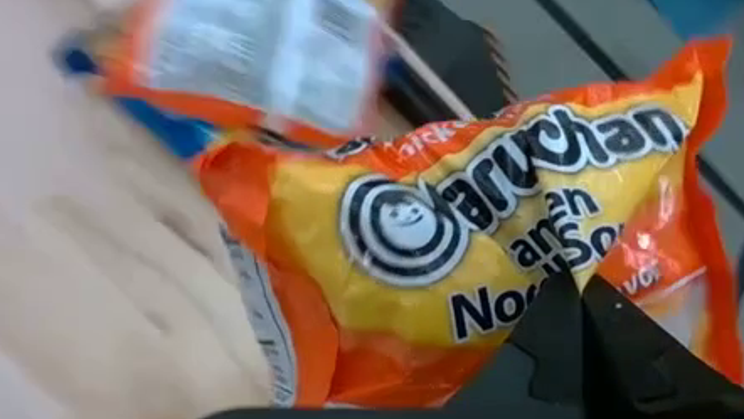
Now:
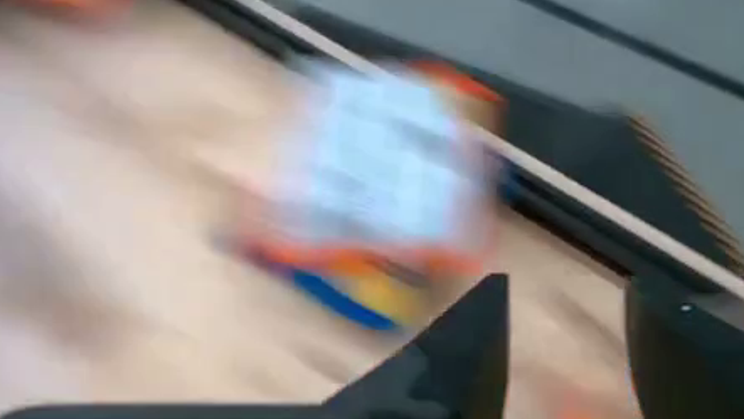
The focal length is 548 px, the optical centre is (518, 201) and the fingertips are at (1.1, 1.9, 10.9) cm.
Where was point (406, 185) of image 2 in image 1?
[292, 41]
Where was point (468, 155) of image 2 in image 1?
[361, 30]
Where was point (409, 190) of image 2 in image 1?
[296, 50]
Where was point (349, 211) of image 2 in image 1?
[225, 54]
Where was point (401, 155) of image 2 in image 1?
[292, 8]
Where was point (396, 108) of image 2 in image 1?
out of view
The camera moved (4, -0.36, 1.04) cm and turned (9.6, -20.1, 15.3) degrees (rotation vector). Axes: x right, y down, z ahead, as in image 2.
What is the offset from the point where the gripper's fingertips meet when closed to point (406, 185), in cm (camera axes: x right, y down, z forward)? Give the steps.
In image 1: (292, 41)
Lens distortion: small
Corrected for the turn = (292, 41) rotated by (-9.6, 20.1, -15.3) degrees = (479, 179)
Shift in x = 479 - 406 = 73 px
Pixels from centre = 479 - 518 = -39 px
Depth = (focal length × move right - pixels from centre × move ahead) / shift = (548 × 4 - (-39) × 1.04) / 73 = (2192 - (-40.56)) / 73 = 2232.56 / 73 = 30.6 cm
Right of the camera = (x - centre x) × depth / focal length = (406 - 518) × 30.6 / 548 = -6.3 cm
Down from the camera = (y - centre y) × depth / focal length = (185 - 201) × 30.6 / 548 = -0.9 cm
From the fingertips = (right, down, depth) - fingertips = (-6.3, -0.9, 30.6) - (1.1, 1.9, 10.9) = (-7.4, -2.8, 19.7) cm
Between the fingers? no
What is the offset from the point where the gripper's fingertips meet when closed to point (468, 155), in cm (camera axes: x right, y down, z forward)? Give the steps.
In image 1: (361, 30)
Lens distortion: small
Corrected for the turn = (361, 30) rotated by (-9.6, 20.1, -15.3) degrees = (533, 151)
Shift in x = 533 - 468 = 65 px
Pixels from centre = 533 - 518 = 15 px
Depth = (focal length × move right - pixels from centre × move ahead) / shift = (548 × 4 - 15 × 1.04) / 65 = (2192 - 15.6) / 65 = 2176.4 / 65 = 33.5 cm
Right of the camera = (x - centre x) × depth / focal length = (468 - 518) × 33.5 / 548 = -3.1 cm
Down from the camera = (y - centre y) × depth / focal length = (155 - 201) × 33.5 / 548 = -2.8 cm
From the fingertips = (right, down, depth) - fingertips = (-3.1, -2.8, 33.5) - (1.1, 1.9, 10.9) = (-4.2, -4.7, 22.6) cm
Between the fingers? no
